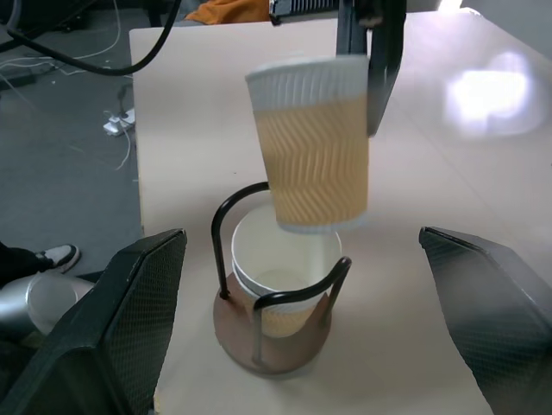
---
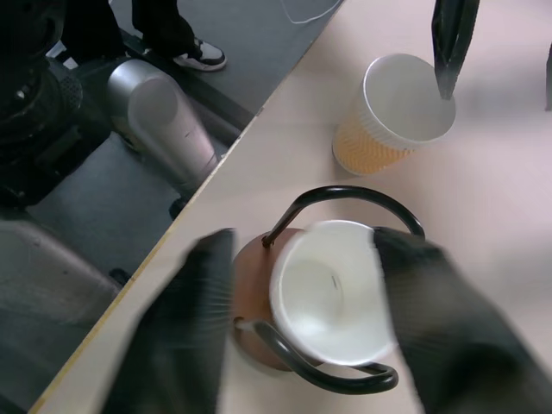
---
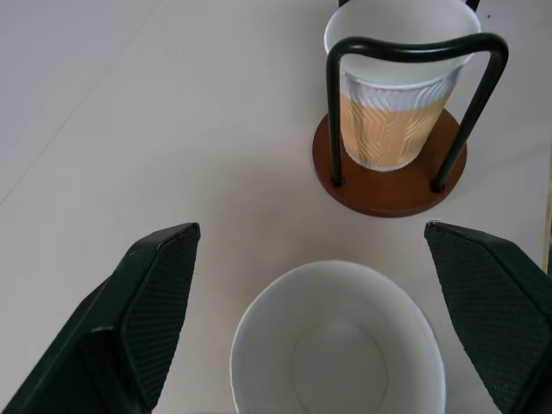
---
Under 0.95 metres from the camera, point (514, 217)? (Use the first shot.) Yes.
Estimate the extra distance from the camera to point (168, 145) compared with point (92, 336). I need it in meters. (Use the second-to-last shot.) 0.220
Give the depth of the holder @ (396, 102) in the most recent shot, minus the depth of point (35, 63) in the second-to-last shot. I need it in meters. -0.095
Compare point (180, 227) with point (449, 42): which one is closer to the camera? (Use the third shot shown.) point (180, 227)
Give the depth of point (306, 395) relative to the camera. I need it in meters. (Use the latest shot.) 0.188
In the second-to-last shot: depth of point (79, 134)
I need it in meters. 0.343
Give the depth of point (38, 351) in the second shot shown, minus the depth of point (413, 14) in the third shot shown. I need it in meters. 0.645
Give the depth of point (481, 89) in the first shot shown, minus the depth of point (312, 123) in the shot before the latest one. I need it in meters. 0.235
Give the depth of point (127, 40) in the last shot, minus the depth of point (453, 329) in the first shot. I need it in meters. 0.264
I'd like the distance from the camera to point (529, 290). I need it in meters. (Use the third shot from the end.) 0.064
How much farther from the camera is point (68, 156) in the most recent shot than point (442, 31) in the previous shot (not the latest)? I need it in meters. 0.117
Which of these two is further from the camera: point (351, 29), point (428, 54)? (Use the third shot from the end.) point (428, 54)
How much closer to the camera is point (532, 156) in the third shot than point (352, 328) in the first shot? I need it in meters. 0.069
